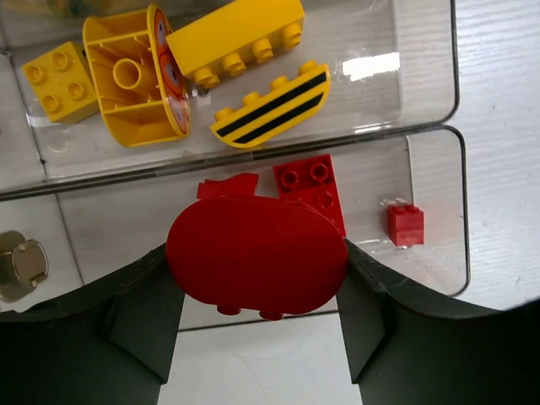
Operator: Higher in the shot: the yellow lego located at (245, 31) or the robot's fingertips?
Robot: the yellow lego located at (245, 31)
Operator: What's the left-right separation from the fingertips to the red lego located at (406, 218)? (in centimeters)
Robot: 8.1 cm to the right
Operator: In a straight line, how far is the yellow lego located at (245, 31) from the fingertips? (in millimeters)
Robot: 96 mm
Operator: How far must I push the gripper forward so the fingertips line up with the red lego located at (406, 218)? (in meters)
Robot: 0.030 m
